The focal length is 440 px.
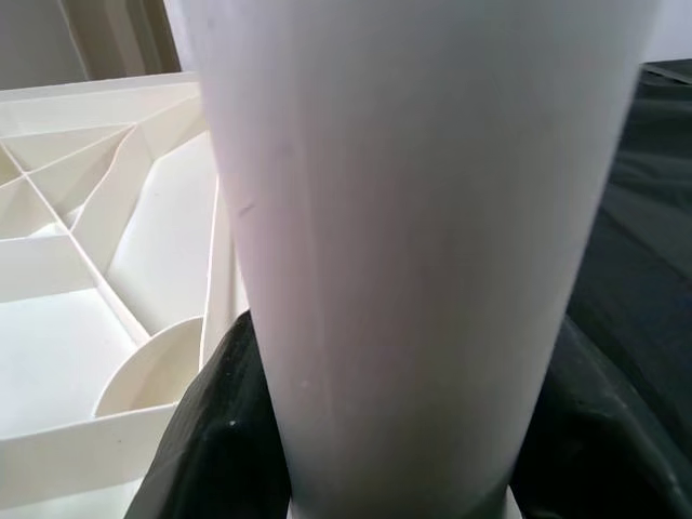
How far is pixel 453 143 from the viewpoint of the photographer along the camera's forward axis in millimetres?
44

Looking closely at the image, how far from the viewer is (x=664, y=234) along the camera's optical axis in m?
0.271

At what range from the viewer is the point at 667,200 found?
0.305 m

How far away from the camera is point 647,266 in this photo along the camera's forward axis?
245 millimetres

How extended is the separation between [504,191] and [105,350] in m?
0.186

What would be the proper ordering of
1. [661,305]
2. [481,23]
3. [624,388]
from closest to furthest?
[481,23]
[624,388]
[661,305]

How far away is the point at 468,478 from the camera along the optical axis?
57mm

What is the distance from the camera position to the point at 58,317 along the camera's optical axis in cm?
20.4

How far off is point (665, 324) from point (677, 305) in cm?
1.9

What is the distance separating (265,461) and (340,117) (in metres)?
0.047

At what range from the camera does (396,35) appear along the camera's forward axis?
4.0 centimetres

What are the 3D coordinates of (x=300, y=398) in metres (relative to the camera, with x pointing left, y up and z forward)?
(0.006, -0.019, 0.056)

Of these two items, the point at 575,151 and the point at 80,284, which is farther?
the point at 80,284

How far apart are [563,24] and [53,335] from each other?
224 mm

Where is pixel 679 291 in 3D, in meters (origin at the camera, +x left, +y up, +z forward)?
(-0.173, -0.020, 0.226)

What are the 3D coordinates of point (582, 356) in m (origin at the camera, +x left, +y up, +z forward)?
(-0.033, -0.014, 0.061)

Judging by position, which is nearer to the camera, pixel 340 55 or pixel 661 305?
pixel 340 55

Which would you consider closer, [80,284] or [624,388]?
[624,388]

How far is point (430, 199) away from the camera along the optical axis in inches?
1.85

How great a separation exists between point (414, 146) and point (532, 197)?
0.015 m

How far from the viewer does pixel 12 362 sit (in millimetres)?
180

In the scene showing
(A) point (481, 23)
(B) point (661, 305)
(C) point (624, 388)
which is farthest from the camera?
(B) point (661, 305)

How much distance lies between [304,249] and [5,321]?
0.218m
